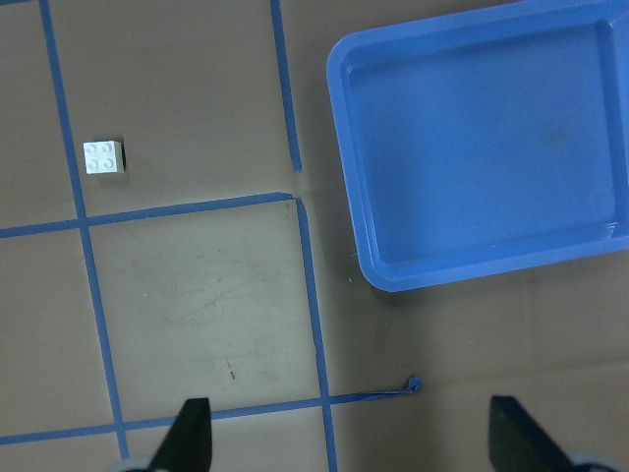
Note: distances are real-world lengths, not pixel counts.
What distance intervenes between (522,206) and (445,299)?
5.29 inches

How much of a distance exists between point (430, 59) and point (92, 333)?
481mm

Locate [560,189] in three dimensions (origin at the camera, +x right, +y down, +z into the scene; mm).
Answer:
(271, -54, 507)

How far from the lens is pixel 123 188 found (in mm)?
499

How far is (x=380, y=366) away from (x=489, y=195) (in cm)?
23.0

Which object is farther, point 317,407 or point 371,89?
point 317,407

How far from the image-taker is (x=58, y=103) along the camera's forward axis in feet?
1.60

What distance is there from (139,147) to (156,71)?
0.272 feet

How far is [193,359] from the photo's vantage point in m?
0.52

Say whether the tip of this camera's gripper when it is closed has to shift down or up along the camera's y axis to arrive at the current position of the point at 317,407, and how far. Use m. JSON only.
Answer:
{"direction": "down", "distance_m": 0.139}

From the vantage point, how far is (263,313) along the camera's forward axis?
20.35 inches

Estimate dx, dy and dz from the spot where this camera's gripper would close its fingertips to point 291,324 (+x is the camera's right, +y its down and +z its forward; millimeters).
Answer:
(-42, 41, 359)

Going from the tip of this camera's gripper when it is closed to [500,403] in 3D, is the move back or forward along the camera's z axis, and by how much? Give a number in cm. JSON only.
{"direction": "back", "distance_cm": 2.2}

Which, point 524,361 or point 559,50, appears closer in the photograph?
point 559,50

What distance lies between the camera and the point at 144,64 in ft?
1.60

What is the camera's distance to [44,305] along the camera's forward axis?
51.0cm

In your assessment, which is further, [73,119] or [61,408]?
[61,408]

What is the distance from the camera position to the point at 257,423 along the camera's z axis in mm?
530

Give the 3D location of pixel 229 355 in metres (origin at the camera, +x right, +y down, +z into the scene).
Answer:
(-0.100, 0.134, 0.521)

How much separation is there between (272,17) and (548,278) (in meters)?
0.42

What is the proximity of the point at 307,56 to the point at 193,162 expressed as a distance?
168 mm

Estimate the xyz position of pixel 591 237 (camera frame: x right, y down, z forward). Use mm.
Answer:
(300, -1, 499)

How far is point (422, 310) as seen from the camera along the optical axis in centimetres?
52.0

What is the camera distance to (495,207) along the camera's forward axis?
50.8cm

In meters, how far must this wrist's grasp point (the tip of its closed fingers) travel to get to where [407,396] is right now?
0.40
